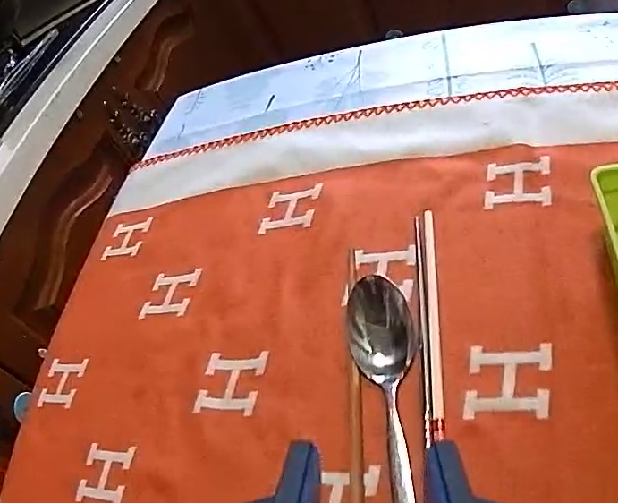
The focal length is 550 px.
<question>Which one is closer to the lens, pixel [210, 389] or pixel [563, 437], in this image?</question>
<answer>Pixel [563, 437], by the look of it.</answer>
<question>Now determine: pixel [489, 460] or pixel [356, 290], which is farther from the camera?</question>
<answer>I'd go with pixel [356, 290].</answer>
<question>Estimate the extra distance from the camera to pixel [291, 33] compared with pixel [407, 192].</question>
<answer>65.9 cm behind.</answer>
<question>How far does pixel [547, 302] lie from the point of view of this shot?</question>
<answer>29.4 cm or so.</answer>
